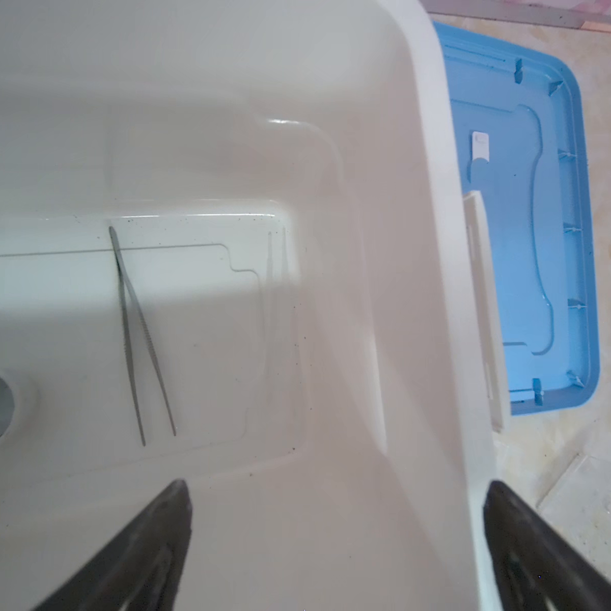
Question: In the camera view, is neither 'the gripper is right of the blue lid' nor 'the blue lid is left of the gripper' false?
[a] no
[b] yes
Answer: [a]

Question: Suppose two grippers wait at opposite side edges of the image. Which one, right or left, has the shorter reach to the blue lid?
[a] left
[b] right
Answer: [b]

